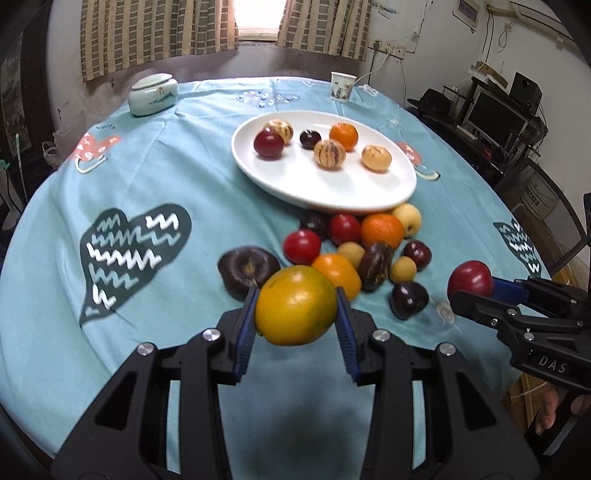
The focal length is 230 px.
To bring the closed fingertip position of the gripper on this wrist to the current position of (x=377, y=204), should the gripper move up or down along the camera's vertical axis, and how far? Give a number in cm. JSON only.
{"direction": "up", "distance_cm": 6.5}

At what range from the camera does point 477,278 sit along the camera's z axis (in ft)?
0.398

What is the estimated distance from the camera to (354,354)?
0.073m

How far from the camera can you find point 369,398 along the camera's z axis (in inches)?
4.93

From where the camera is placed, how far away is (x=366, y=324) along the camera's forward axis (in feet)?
0.289

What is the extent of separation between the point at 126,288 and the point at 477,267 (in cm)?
28.7

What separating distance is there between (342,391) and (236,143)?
290mm

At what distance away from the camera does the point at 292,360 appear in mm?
144

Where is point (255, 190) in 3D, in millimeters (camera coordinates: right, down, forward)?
(-45, -50, 255)

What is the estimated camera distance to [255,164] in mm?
280

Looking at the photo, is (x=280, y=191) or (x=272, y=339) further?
(x=280, y=191)

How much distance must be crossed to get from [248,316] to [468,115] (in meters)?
1.832

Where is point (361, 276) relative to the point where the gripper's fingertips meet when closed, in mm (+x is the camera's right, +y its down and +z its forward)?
(53, -1, 42)

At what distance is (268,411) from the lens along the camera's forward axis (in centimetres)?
11.6

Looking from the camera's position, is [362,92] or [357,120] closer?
[357,120]

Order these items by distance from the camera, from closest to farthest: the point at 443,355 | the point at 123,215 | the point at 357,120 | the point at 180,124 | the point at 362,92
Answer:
1. the point at 443,355
2. the point at 123,215
3. the point at 180,124
4. the point at 357,120
5. the point at 362,92

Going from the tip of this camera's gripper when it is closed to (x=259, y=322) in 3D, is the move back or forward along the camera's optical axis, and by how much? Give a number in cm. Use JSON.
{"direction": "back", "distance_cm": 3.5}

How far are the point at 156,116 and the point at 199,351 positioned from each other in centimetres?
53.6

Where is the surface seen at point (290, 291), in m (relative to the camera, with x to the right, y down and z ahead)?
(-0.002, 0.024, 0.095)

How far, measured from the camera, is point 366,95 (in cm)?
63.1

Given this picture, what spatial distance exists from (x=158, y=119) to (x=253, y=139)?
0.894ft

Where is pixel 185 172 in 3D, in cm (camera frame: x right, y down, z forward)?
(-14.4, -8.2, 26.7)

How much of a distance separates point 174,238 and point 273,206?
10.8 centimetres

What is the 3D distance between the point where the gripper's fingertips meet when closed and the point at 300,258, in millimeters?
56

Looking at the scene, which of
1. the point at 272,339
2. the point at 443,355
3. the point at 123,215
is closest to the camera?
the point at 443,355

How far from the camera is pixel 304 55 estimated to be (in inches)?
36.63
